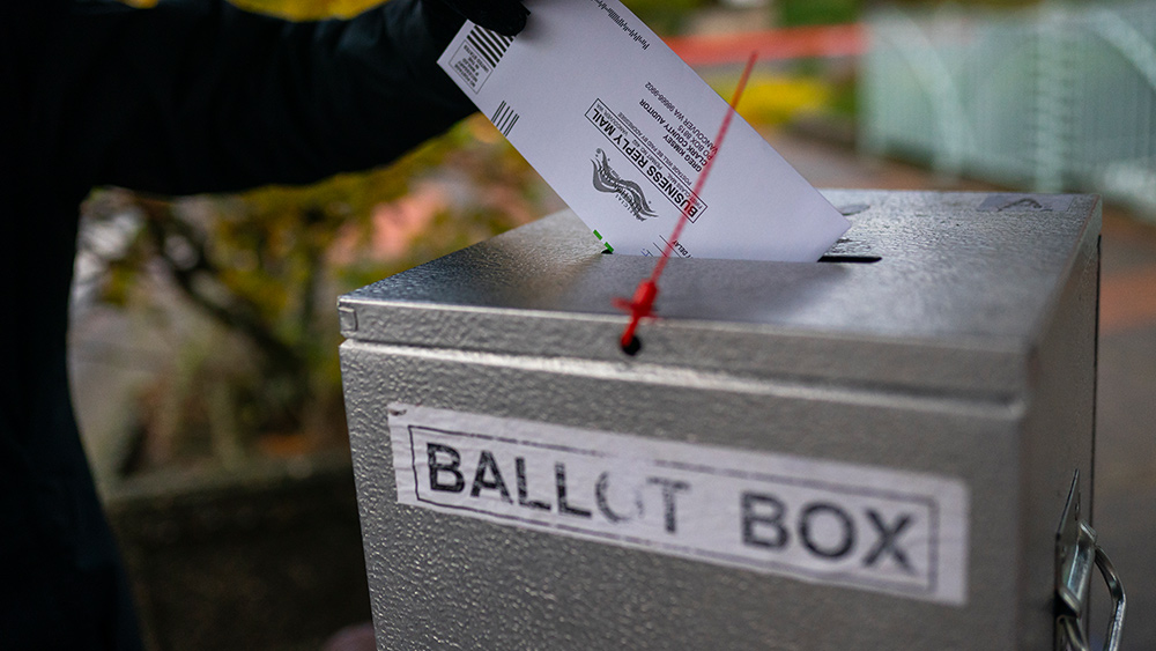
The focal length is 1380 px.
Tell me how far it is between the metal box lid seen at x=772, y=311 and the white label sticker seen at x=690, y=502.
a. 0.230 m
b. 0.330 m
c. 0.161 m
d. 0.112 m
d.
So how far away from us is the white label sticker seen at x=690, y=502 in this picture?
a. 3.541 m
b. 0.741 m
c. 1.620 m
b.
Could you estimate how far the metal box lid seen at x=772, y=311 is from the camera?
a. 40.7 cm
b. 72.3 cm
b.
